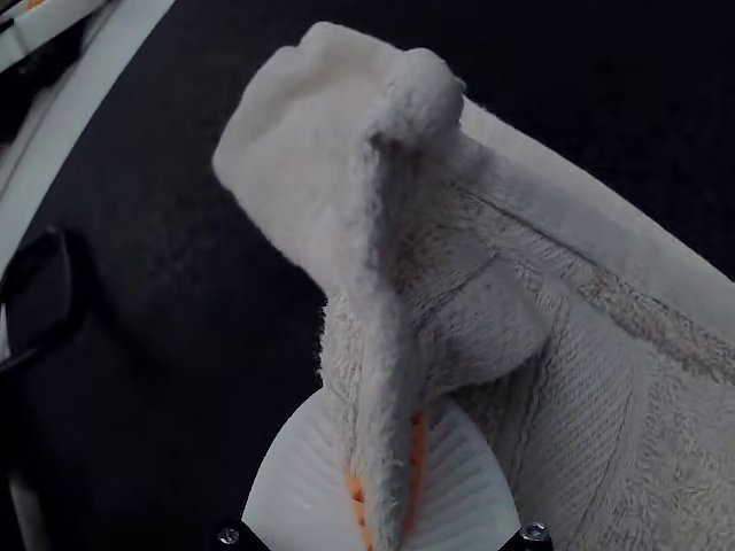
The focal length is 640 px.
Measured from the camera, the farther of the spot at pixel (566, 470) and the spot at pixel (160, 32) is the spot at pixel (160, 32).
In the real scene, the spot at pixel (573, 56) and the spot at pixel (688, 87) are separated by 4.7 centimetres, point to point.
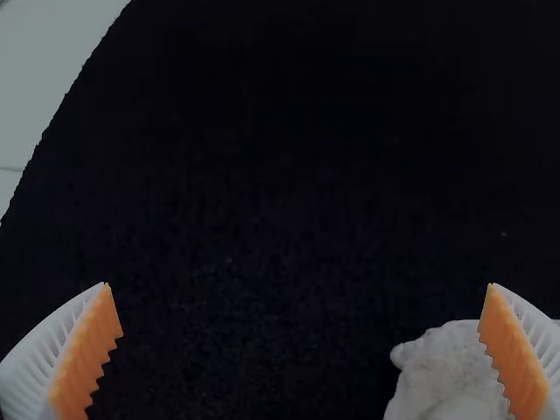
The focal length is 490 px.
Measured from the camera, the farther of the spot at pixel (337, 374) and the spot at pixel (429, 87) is the spot at pixel (429, 87).
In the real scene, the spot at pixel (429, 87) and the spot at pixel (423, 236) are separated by 14.5 centimetres, point to point.
